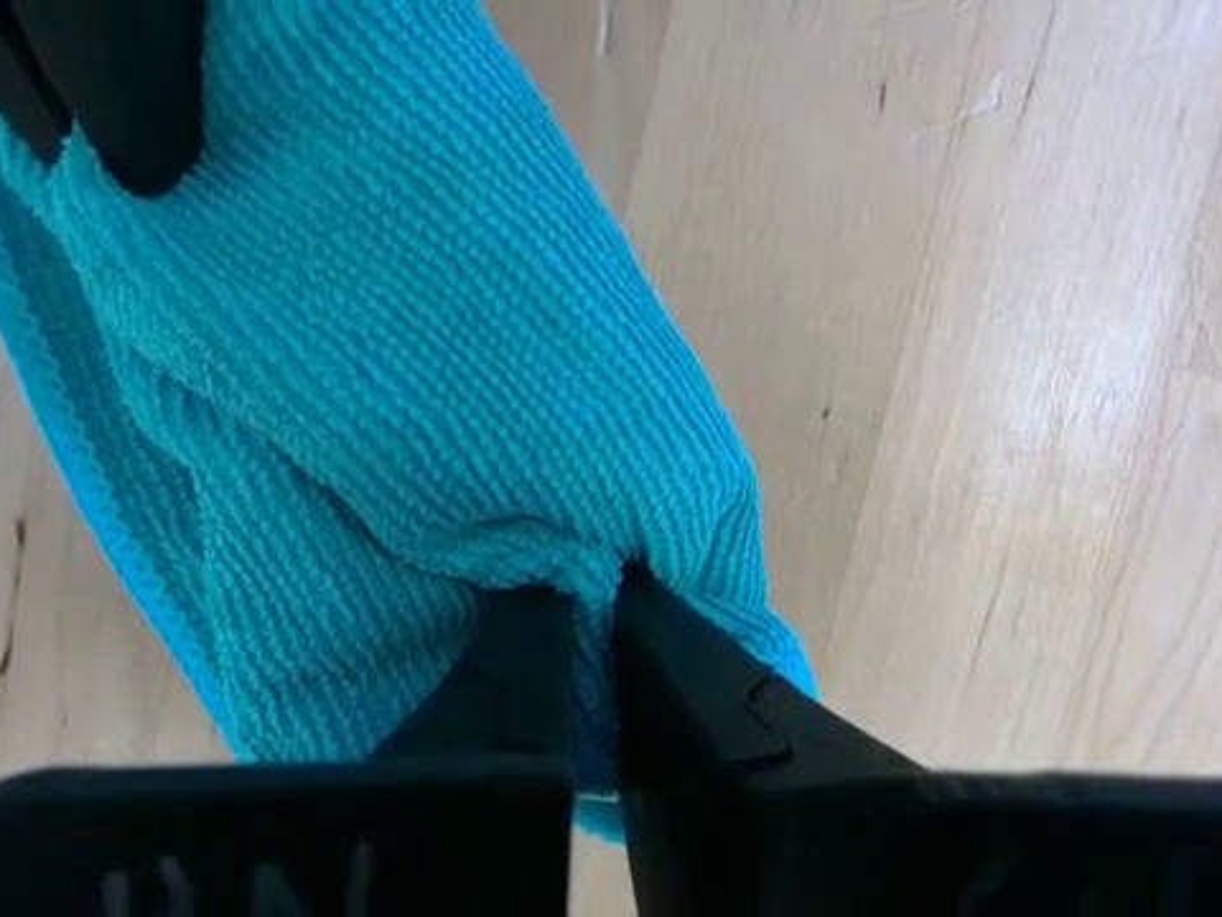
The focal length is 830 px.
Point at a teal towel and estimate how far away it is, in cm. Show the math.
Location: (370, 393)
Edges: (66, 479), (604, 210)
Span in the image = sqrt((604 - 66)**2 + (479 - 210)**2) = 602 px
Actual span ~ 7.2 cm
Distance from the camera = focal length * actual span / span in the image = 830 * 7.2 / 602 = 9.9 cm
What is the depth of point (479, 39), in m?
0.097
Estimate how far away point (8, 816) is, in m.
0.035
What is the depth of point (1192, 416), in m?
0.126
